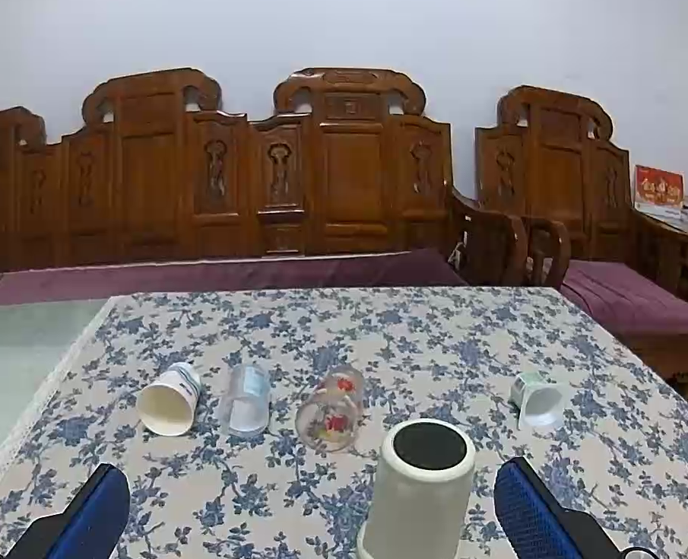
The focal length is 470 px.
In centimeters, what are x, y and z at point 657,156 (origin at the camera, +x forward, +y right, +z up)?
(168.4, 138.4, 58.5)

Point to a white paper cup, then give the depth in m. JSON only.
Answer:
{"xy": [170, 401], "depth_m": 0.502}

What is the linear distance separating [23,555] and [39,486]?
46.1 centimetres

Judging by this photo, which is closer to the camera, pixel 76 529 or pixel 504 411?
pixel 76 529

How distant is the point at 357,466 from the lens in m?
0.48

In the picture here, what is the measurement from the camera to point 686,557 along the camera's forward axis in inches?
12.48

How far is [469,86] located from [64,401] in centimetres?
162.7

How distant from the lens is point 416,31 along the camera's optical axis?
1.53m

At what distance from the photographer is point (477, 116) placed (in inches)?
64.42

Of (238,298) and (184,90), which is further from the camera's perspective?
(184,90)

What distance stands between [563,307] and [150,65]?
1.54 meters

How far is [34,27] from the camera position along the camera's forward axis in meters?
1.35

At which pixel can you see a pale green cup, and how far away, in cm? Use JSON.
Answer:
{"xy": [417, 515], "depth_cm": 29.1}

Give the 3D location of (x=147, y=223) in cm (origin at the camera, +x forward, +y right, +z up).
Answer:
(154.4, -68.6, 20.9)

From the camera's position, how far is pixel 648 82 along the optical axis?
161.4cm

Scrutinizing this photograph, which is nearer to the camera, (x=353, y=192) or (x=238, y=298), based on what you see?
(x=238, y=298)

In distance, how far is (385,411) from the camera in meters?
0.58

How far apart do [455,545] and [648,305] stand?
1.21m

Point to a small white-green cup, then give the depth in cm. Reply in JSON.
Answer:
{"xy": [537, 401], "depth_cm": 53.4}

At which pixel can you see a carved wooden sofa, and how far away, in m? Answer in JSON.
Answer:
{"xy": [239, 184], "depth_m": 1.563}

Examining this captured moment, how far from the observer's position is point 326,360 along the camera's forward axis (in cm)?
69.5

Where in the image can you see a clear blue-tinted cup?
(248, 401)
